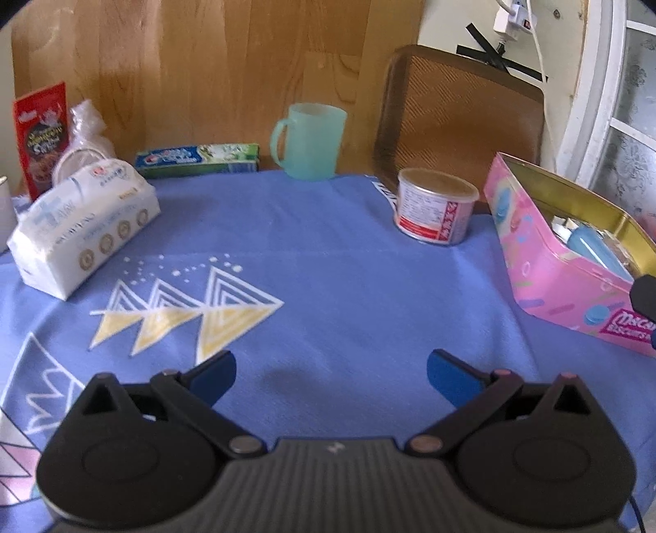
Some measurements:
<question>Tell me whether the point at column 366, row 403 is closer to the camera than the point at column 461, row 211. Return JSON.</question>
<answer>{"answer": true}</answer>
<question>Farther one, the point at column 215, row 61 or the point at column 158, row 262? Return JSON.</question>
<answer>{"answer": "point at column 215, row 61"}</answer>
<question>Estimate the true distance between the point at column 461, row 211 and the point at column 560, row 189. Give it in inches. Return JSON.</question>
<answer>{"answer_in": 12.2}</answer>
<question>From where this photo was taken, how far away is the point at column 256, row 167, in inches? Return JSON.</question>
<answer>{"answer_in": 16.5}</answer>
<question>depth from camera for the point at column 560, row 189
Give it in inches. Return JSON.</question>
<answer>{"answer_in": 16.1}</answer>
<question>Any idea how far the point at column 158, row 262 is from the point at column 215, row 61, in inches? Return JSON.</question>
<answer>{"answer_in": 13.9}</answer>
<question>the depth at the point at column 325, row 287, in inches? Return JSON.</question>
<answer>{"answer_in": 9.1}</answer>
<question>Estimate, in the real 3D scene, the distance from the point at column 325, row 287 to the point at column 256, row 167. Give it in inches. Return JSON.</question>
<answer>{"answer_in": 10.9}</answer>
